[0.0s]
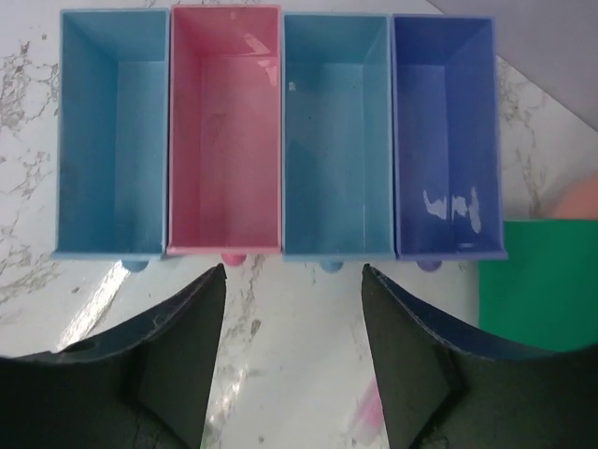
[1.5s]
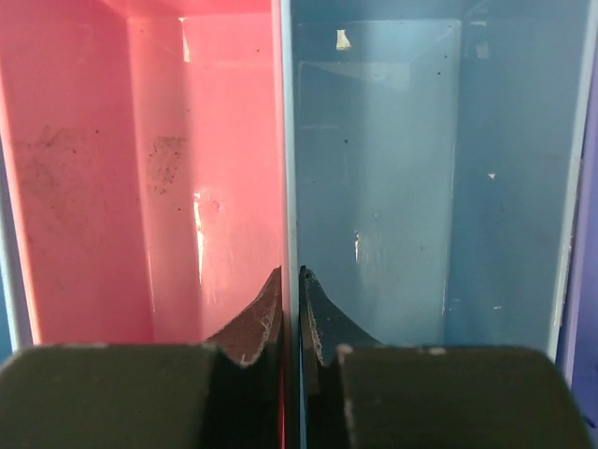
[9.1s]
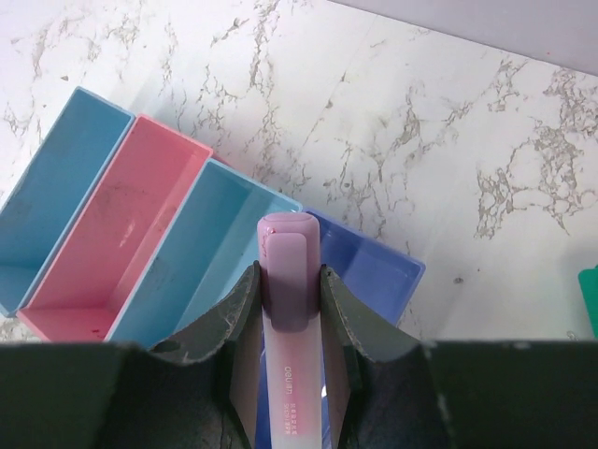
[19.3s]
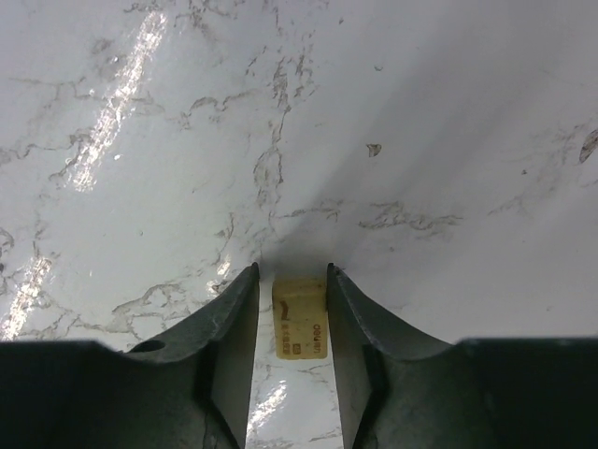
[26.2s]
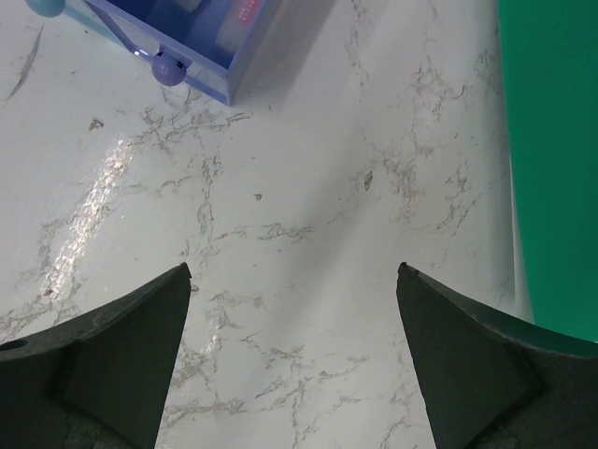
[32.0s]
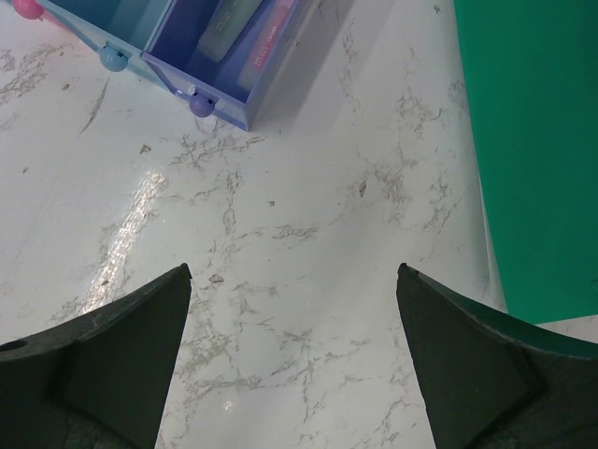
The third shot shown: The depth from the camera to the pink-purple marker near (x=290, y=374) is 15.2 centimeters.
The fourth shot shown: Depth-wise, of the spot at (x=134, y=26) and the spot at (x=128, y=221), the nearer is the spot at (x=134, y=26).
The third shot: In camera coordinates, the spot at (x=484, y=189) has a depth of 25.7 centimeters.
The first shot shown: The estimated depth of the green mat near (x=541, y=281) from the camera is 28.2 centimeters.
